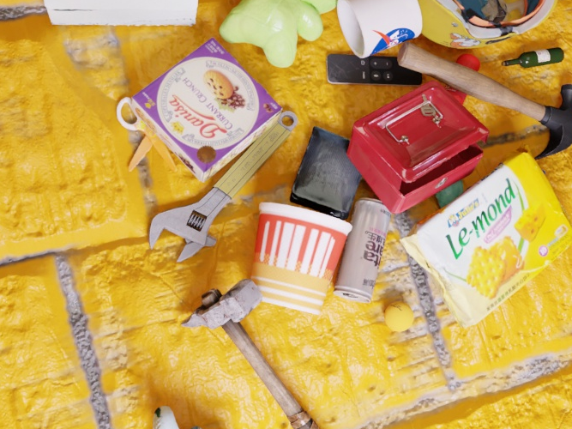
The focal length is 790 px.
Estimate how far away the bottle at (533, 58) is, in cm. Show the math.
Edges: (502, 64), (564, 54)
Actual span across the view ≈ 9.7 cm
Apparent span = √((564 − 502)² + (64 − 54)²) = 63 px
Distance = focal length × actual span / apparent span = 790 × 9.7 / 63 = 121.6 cm
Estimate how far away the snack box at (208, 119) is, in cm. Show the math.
Edges: (126, 129), (219, 43)
Actual span across the view ≈ 17.2 cm
Apparent span = √((219 − 126)² + (129 − 43)²) = 127 px
Distance = focal length × actual span / apparent span = 790 × 17.2 / 127 = 107.0 cm
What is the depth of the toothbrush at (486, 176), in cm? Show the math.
Edges: (465, 185), (546, 176)
Actual span across the view ≈ 12.2 cm
Apparent span = √((546 − 465)² + (185 − 176)²) = 81 px
Distance = focal length × actual span / apparent span = 790 × 12.2 / 81 = 119.0 cm
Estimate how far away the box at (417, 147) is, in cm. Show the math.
Edges: (364, 180), (475, 117)
Actual span across the view ≈ 17.6 cm
Apparent span = √((475 − 364)² + (180 − 117)²) = 128 px
Distance = focal length × actual span / apparent span = 790 × 17.6 / 128 = 108.6 cm
